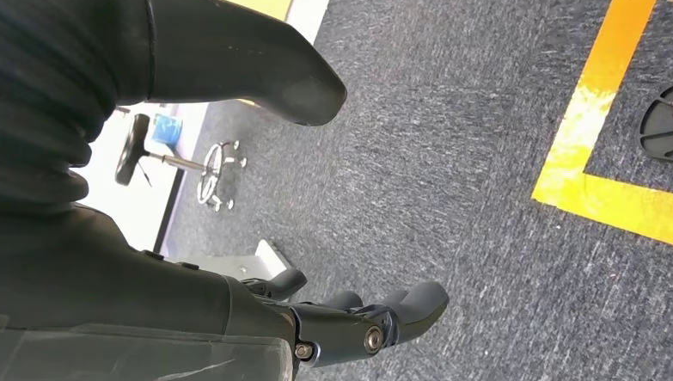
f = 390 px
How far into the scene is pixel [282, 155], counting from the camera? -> 137.7 cm
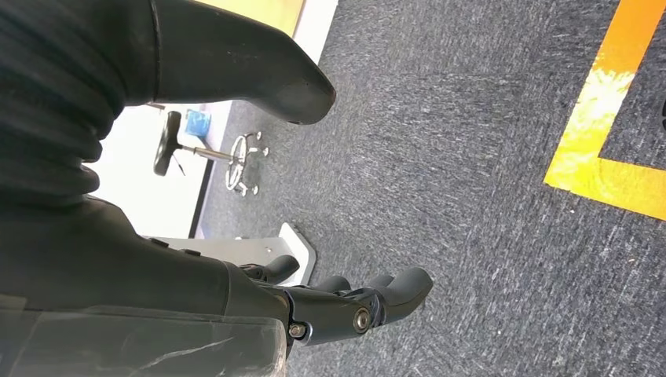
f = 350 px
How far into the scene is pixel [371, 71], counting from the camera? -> 110.2 cm
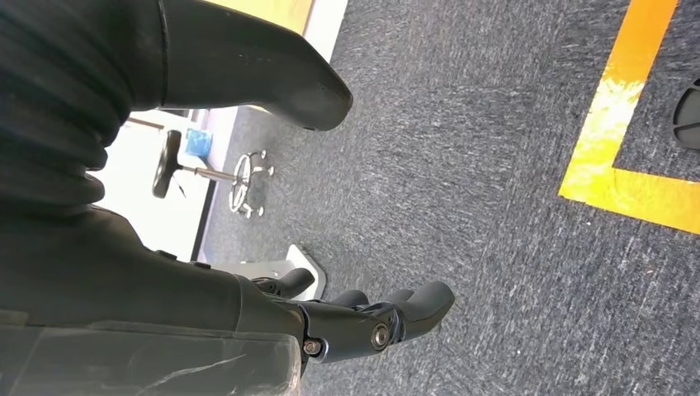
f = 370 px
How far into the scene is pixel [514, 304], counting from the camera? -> 67.3 cm
